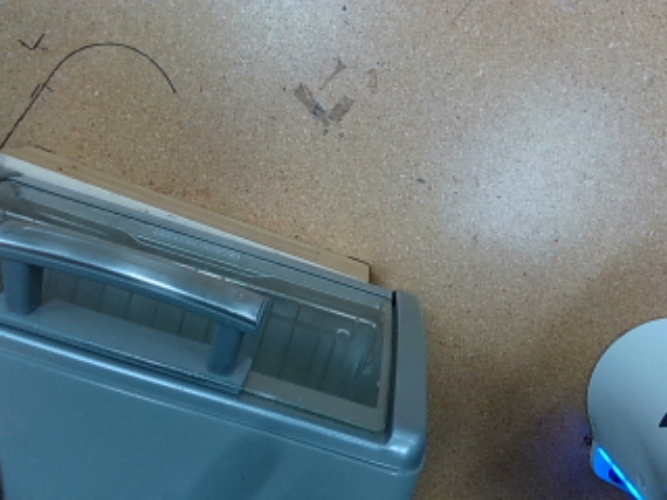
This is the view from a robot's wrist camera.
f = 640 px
[request] How far from the camera would you say the spot at 545,459 is, in centimeters? Format: JSON
[reply] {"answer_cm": 57.3}
[request] How far is the spot at 192,142 from where the picture was taken, in centimeters? Format: JSON
[reply] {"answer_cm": 53.5}
[request] what is distance between the spot at 192,142 and the spot at 249,196
Give it in centimeters. Format: JSON
[reply] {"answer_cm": 6.4}
[request] Can you tell how far the spot at 249,196 is from the camera, in centimeters? Format: JSON
[reply] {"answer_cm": 54.1}
[request] In this image, is the spot at 432,248 over 22 cm away from the camera? Format: JSON
[reply] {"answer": true}
[request] Guess how far the spot at 178,301 is from the lens. Give it in centimeters. Format: JSON
[reply] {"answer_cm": 29.1}
[request] Report the point-to-point distance between the spot at 76,217 and the spot at 178,301. Give it in centimeters. Format: JSON
[reply] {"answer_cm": 20.9}
[request] Which has the larger depth value, the spot at 192,178 or the spot at 76,217? Format: JSON
[reply] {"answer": "spot at 192,178"}
